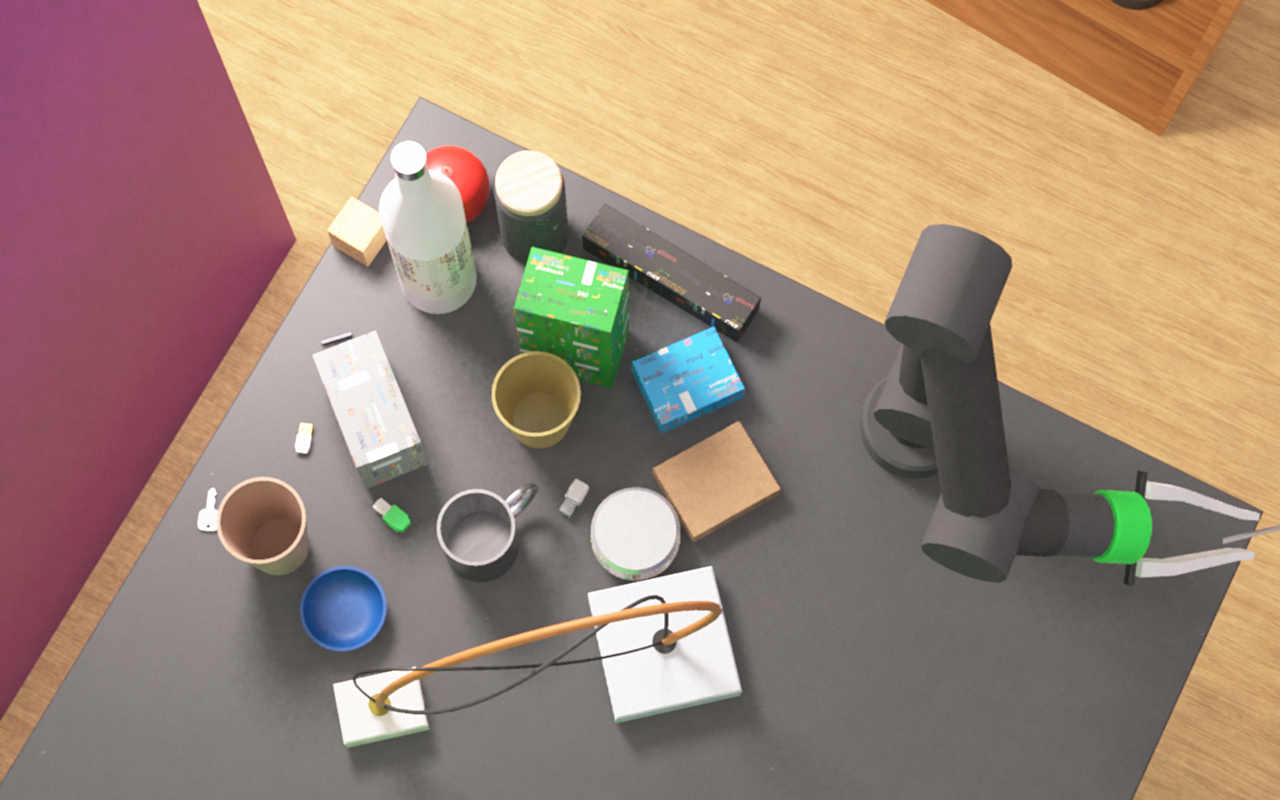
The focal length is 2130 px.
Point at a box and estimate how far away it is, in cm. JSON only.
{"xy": [671, 272], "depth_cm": 209.7}
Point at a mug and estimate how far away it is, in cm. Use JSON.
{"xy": [482, 532], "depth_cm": 205.4}
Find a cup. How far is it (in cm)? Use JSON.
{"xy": [536, 398], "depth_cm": 209.4}
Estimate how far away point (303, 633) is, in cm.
202.9
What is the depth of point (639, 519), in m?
2.027
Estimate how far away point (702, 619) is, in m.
1.913
